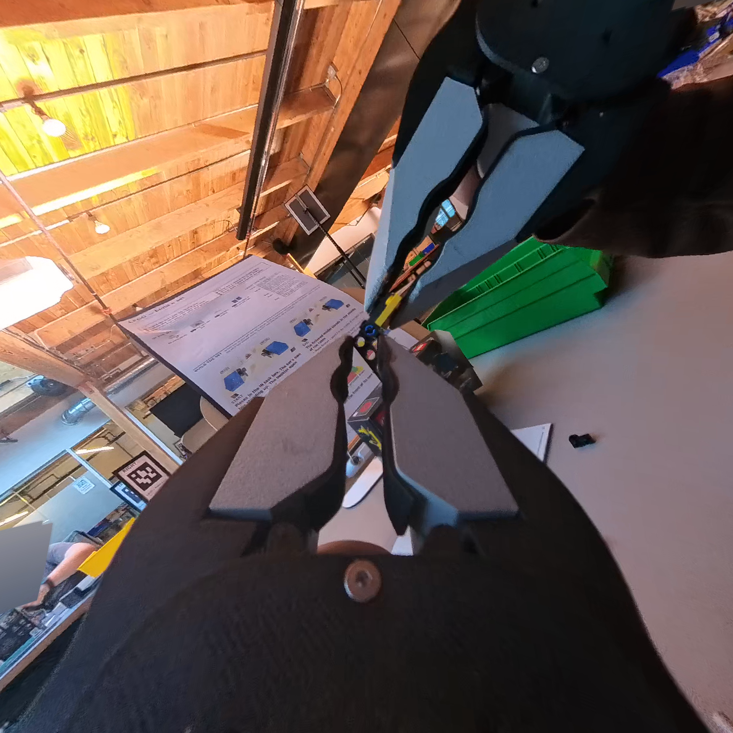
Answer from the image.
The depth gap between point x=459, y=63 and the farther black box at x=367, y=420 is 178 millimeters.
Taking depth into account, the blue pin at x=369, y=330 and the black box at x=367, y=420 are 176 millimeters apart.
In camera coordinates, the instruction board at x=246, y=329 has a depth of 485 millimeters.
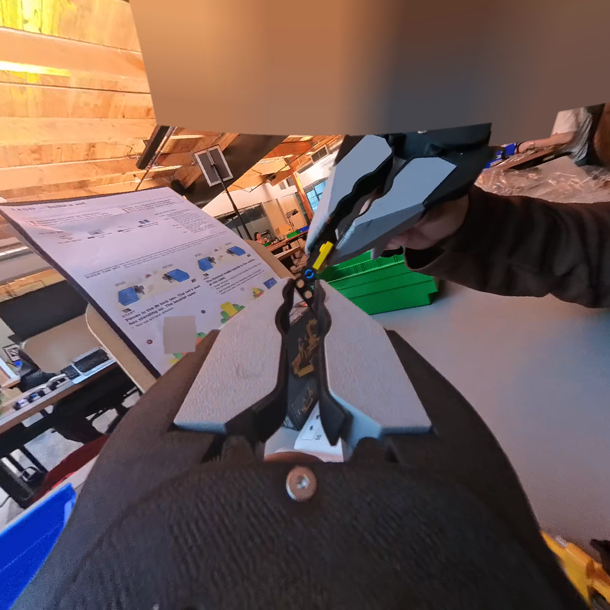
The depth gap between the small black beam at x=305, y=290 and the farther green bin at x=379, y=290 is 381 millimeters.
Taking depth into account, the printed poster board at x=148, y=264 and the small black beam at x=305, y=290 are 364 millimeters apart.
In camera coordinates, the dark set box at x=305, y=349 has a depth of 357 millimeters.
